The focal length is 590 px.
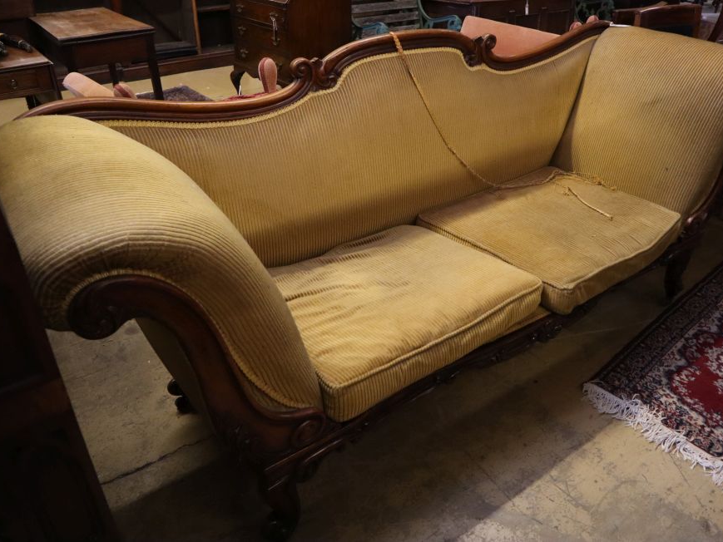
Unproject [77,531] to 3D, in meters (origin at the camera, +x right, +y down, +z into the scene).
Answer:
(-0.50, 0.46, 1.05)

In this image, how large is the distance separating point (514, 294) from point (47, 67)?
2.32 m

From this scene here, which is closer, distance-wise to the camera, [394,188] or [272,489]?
[272,489]

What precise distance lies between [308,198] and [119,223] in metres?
0.77

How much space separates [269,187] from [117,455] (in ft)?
2.53

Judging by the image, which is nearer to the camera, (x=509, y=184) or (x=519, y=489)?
(x=519, y=489)

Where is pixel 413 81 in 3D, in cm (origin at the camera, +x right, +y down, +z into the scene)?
(15, -54, 167)

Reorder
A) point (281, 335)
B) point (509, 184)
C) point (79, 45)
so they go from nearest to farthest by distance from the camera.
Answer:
point (281, 335) < point (509, 184) < point (79, 45)

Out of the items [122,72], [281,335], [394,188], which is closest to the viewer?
[281,335]

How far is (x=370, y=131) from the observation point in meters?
1.60

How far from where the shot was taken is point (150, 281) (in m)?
0.80

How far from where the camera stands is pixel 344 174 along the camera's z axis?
1.57 meters

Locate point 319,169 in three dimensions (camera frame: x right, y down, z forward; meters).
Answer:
(-0.11, -0.26, 1.53)

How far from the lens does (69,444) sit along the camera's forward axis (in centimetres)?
95

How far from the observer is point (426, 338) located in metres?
1.25

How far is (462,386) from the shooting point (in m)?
1.71

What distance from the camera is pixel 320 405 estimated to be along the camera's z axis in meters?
1.15

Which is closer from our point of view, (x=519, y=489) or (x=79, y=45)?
(x=519, y=489)

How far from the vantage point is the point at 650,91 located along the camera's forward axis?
1.89 metres

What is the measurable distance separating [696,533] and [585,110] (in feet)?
4.49

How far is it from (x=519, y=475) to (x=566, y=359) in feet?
1.65

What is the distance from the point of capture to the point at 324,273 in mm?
1478

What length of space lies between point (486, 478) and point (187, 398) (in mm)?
773
